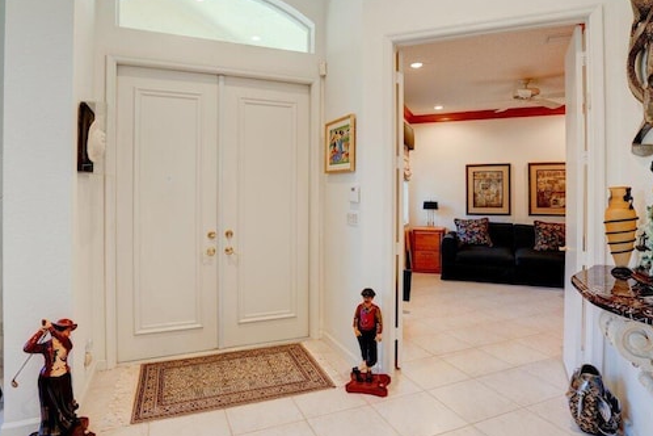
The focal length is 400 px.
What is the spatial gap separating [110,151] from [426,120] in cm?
555

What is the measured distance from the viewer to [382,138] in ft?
8.77

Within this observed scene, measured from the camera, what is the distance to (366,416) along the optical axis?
233 cm

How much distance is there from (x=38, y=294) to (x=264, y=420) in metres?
1.37

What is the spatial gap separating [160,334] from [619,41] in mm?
3530

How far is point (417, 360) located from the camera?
3.13m

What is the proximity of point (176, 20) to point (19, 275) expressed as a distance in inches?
81.6

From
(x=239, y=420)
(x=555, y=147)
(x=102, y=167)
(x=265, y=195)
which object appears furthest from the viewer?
(x=555, y=147)

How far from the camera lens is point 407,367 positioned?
2.99 m

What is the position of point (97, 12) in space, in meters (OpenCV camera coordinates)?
(-1.59, -1.43, 2.73)

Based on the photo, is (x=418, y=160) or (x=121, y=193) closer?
(x=121, y=193)

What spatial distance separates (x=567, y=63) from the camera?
2841 mm

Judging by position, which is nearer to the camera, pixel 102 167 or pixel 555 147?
pixel 102 167

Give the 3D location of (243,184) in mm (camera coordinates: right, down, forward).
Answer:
(-675, -276, 3241)

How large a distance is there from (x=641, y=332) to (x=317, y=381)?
1868 millimetres

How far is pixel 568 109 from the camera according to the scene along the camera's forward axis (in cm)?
277

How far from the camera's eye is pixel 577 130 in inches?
97.2

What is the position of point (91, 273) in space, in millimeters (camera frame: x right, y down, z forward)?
(-1568, 366, 2698)

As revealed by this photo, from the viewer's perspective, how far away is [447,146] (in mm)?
7010

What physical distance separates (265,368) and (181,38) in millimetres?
2518

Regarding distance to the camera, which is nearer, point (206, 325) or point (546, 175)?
point (206, 325)

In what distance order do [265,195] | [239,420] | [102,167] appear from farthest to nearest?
[265,195] → [102,167] → [239,420]

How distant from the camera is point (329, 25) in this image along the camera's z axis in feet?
10.7
